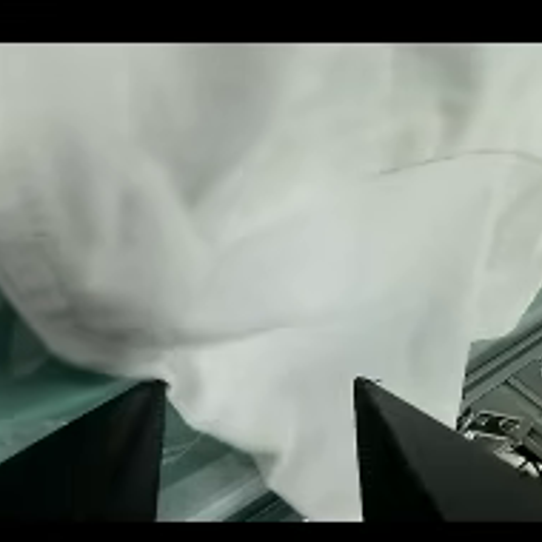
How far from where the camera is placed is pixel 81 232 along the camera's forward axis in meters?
0.130

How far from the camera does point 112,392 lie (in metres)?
0.167

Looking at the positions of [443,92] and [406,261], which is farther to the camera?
[406,261]

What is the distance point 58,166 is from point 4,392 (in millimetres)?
52

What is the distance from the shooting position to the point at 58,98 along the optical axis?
0.112 metres

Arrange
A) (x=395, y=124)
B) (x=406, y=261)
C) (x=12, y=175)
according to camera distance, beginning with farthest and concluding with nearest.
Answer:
(x=406, y=261) → (x=395, y=124) → (x=12, y=175)

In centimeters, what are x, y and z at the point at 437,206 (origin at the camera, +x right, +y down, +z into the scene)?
(5.3, -2.0, 21.9)

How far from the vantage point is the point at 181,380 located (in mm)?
183

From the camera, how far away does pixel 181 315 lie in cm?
16.5

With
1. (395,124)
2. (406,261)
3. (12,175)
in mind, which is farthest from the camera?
(406,261)

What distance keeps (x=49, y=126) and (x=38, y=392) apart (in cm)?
6.3

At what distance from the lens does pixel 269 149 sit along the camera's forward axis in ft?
0.496

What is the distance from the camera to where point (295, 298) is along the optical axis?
195mm

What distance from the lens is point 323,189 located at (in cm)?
17.4

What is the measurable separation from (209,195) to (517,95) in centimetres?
11.4

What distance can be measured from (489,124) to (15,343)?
0.149m

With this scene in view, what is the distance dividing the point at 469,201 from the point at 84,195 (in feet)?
0.481

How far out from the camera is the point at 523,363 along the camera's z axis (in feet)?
1.320

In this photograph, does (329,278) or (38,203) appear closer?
(38,203)

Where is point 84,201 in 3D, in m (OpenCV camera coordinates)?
(-0.034, -0.013, 0.126)

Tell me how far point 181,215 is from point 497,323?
0.733 ft

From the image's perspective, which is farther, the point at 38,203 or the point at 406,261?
the point at 406,261

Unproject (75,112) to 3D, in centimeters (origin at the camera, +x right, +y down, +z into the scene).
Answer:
(-3.3, -2.6, 11.5)
